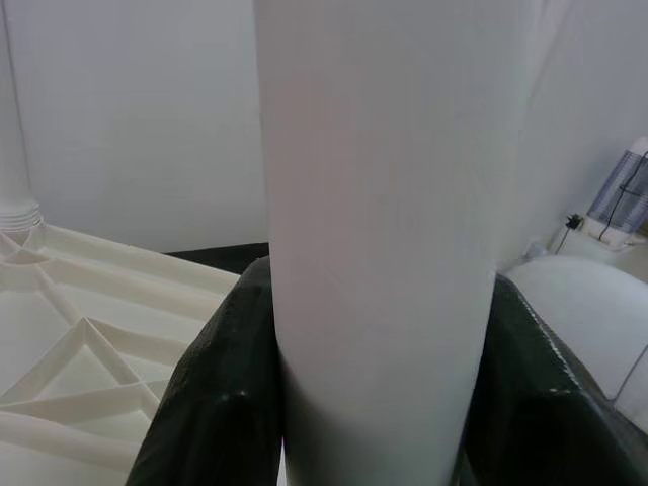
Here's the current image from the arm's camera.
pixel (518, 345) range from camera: 6 cm
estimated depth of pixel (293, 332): 6 cm
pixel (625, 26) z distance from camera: 81 cm
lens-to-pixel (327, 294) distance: 6 cm
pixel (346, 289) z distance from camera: 5 cm
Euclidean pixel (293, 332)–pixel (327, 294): 1 cm
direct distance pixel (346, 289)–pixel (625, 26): 104 cm
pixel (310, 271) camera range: 6 cm
